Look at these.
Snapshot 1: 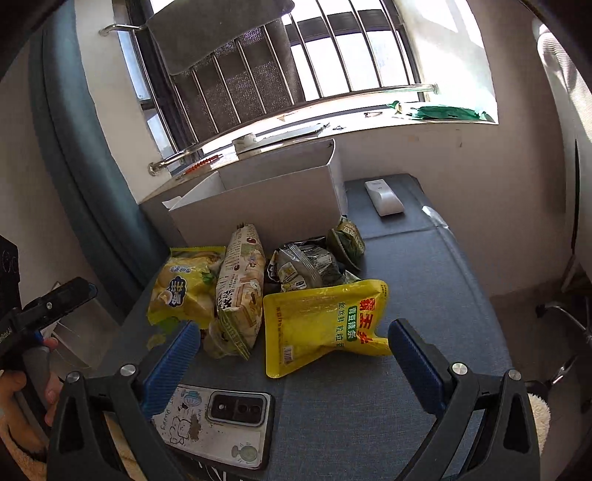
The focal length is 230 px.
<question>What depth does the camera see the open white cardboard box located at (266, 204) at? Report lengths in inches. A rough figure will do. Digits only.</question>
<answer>12</answer>
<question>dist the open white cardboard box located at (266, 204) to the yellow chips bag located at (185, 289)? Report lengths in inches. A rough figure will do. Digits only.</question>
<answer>6</answer>
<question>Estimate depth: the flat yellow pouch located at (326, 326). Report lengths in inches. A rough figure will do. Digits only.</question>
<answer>8</answer>
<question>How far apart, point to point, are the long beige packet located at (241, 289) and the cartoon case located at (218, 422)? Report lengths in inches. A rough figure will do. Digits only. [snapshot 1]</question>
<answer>5</answer>
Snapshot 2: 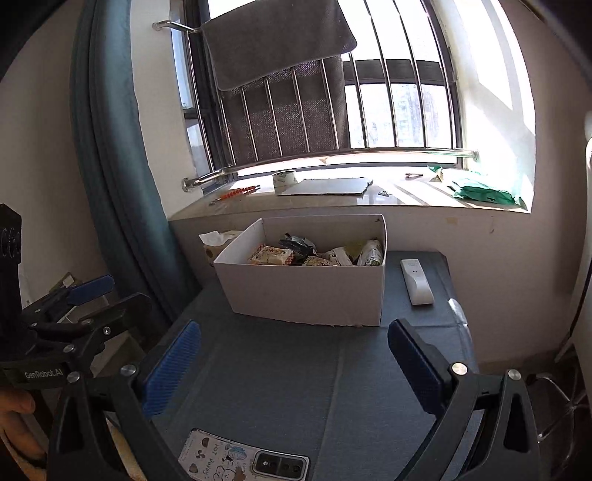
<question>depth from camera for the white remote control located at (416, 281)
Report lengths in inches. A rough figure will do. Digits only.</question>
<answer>15</answer>
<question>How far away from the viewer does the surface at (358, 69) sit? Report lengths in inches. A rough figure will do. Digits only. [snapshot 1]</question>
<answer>26</answer>
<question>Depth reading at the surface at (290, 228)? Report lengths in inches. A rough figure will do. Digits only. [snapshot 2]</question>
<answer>21</answer>
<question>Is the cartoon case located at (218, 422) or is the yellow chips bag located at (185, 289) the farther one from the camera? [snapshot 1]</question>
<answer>yellow chips bag</answer>
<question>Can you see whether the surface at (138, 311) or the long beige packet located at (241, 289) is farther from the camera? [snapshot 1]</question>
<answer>surface at (138, 311)</answer>
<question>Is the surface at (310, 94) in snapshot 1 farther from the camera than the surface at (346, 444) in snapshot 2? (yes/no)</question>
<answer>Yes</answer>
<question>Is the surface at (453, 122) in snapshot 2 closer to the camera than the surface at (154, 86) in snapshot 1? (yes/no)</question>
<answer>Yes</answer>
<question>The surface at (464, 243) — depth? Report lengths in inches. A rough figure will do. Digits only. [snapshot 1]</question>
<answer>22</answer>
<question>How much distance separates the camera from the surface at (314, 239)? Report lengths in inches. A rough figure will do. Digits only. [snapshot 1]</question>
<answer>11</answer>
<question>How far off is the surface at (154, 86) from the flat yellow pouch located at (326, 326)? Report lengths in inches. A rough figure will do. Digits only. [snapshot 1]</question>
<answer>53</answer>
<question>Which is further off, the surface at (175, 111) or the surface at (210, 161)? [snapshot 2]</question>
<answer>surface at (210, 161)</answer>
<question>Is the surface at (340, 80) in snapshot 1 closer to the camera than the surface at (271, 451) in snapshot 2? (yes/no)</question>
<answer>No</answer>
